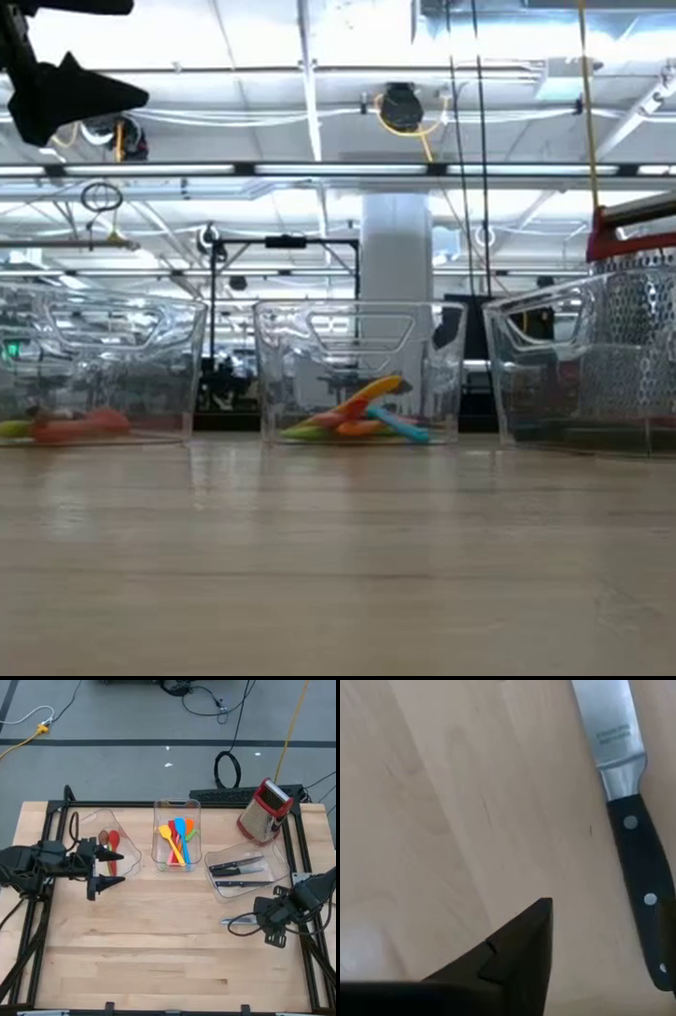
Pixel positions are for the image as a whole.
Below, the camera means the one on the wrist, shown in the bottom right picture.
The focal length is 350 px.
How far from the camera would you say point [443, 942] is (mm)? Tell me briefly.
It's about 203mm away.
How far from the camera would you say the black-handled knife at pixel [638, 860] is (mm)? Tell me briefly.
It's about 147mm away.
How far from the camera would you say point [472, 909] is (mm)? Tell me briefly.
It's about 192mm away.
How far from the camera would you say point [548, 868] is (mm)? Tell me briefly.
It's about 174mm away.
